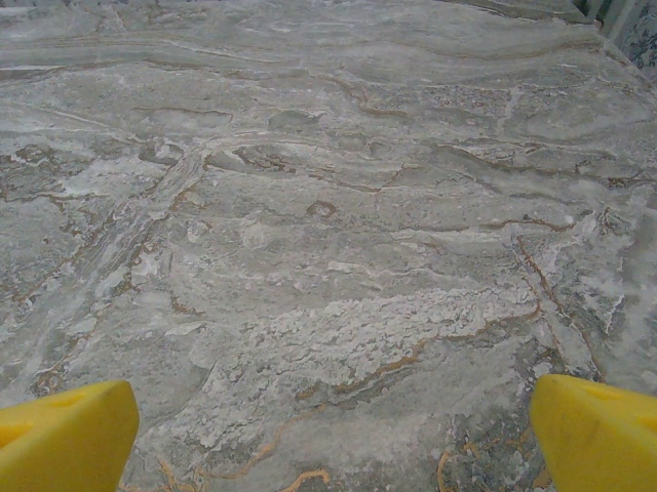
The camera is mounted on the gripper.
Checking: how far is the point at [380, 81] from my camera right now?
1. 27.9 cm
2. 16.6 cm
1. 27.9 cm

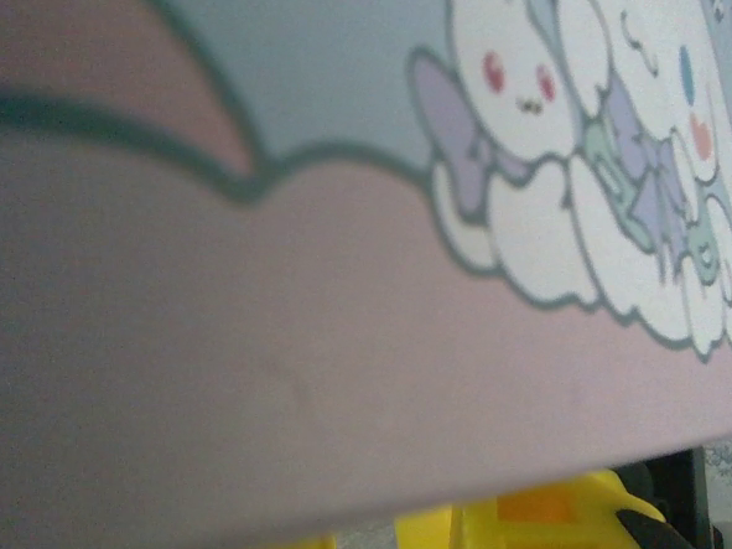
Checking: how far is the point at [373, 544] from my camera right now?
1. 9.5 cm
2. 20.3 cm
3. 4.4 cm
2. 20.3 cm

